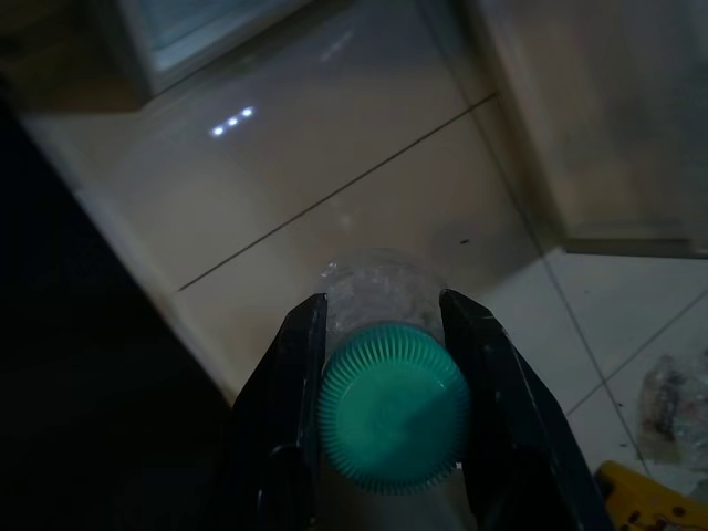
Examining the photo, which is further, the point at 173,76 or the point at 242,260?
the point at 242,260

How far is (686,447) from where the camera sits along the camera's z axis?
83.2 cm

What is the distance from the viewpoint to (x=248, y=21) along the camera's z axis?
52.8cm

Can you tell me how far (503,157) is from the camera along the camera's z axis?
32.40 inches

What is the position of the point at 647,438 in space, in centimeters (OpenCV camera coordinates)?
(59.1, 35.4, 90.1)

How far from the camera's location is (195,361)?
681 millimetres

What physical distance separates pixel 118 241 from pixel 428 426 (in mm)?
678

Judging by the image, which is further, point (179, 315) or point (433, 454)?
point (179, 315)

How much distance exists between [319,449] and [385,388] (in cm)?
1.7

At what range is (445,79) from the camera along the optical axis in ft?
2.542

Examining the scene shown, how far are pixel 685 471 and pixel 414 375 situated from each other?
1.174 meters

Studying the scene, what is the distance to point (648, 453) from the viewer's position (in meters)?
0.907

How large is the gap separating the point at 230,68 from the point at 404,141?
0.295 metres

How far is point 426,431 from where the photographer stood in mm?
76

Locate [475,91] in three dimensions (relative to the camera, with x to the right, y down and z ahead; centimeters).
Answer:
(21.4, -30.7, 80.1)

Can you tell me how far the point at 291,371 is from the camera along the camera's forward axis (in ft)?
0.253

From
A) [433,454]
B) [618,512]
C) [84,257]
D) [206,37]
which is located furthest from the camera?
[618,512]
